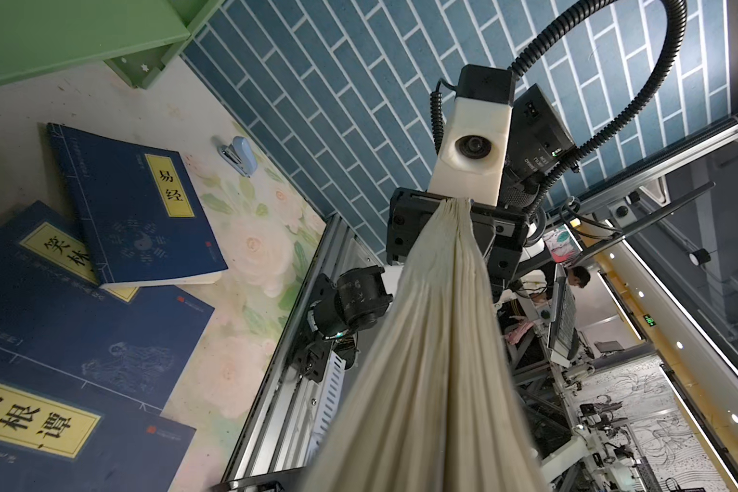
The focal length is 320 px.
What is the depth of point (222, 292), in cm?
44.8
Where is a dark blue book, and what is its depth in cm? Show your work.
Pixel: (151, 244)
Edges: (80, 221), (190, 182)
Size in pixels = √((190 − 80)² + (221 − 182)²) = 117 px
Real size ≈ 13.5 cm
Distance from the camera = focal length × real size / size in pixels = 320 × 13.5 / 117 = 36.9 cm
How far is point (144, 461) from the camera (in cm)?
28.9
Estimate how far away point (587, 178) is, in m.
0.74
